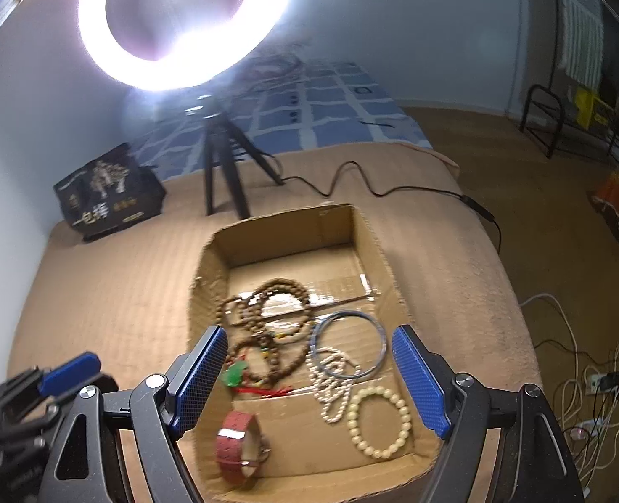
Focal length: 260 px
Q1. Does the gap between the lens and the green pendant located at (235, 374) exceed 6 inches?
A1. Yep.

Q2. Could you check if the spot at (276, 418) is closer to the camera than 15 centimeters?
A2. Nope.

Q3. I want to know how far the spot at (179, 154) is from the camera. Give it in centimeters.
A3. About 59.2 centimeters.

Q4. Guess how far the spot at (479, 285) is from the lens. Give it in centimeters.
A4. About 25.3 centimeters.

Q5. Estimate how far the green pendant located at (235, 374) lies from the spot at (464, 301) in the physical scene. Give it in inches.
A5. About 9.8 inches.

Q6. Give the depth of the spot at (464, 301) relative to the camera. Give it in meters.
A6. About 0.243 meters.

